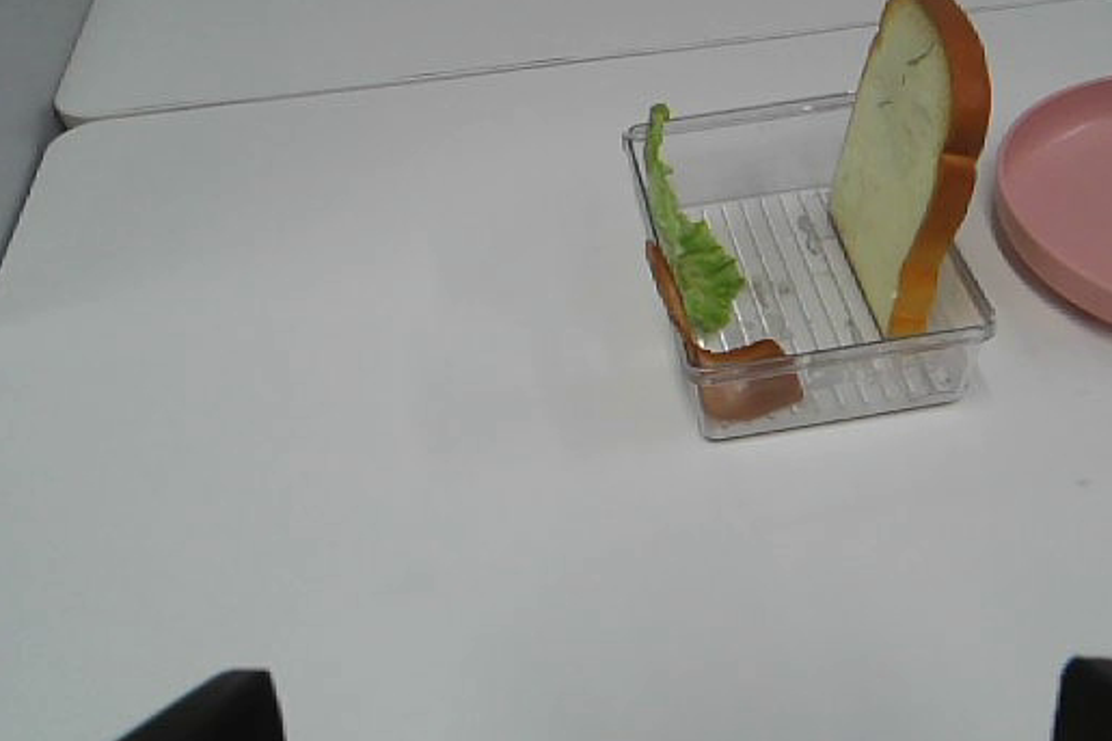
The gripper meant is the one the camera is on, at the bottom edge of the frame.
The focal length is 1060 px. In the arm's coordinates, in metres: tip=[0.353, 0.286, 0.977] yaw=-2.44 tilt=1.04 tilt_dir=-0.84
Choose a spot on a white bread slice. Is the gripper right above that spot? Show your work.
White bread slice: pixel (920, 115)
Going straight down, the gripper lands: below the picture
Error right in the picture ~ 0.106 m
Error up in the picture ~ 0.348 m
Picture right, in the arm's axes = (cos(yaw), sin(yaw)) = (cos(-2.44), sin(-2.44)) = (-0.764, -0.645)
Picture up, in the arm's axes = (-sin(yaw), cos(yaw)) = (0.645, -0.764)
Move = error right * picture right + error up * picture up = 0.106 * (-0.764, -0.645) + 0.348 * (0.645, -0.764) = (0.143, -0.334) m
Goal = tip + move = (0.353, 0.286) + (0.143, -0.334) = (0.496, -0.048) m
Length of the move = sqrt(0.143**2 + (-0.334)**2) = 0.363 m
Lined up (within 0.02 m)? 0.363 >= 0.02, so no
